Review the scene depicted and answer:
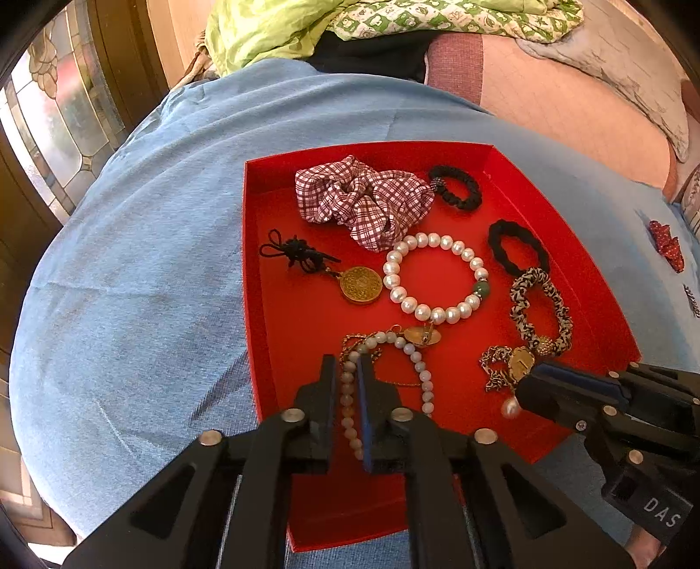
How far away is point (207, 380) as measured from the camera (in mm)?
129

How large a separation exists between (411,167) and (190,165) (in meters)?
0.223

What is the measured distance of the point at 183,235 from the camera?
18.3 centimetres

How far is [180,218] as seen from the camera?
0.193 metres

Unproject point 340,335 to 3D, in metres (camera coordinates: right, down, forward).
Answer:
(-0.004, 0.023, 0.144)

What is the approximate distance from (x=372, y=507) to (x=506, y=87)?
621 mm

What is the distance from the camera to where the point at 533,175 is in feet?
0.820

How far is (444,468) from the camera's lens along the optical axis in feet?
0.175

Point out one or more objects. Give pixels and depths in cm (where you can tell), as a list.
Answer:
- pink sofa (568, 96)
- blue cloth (145, 262): 17.0 cm

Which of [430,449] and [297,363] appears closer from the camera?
[430,449]

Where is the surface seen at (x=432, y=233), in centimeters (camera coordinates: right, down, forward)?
(5.7, -4.1, 17.4)

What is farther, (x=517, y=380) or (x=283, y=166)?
(x=283, y=166)

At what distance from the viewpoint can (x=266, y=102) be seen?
29.3 cm

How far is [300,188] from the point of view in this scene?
16.9cm

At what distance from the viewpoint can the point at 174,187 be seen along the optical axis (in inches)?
8.26

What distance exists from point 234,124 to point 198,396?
30.9cm

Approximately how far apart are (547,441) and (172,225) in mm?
310
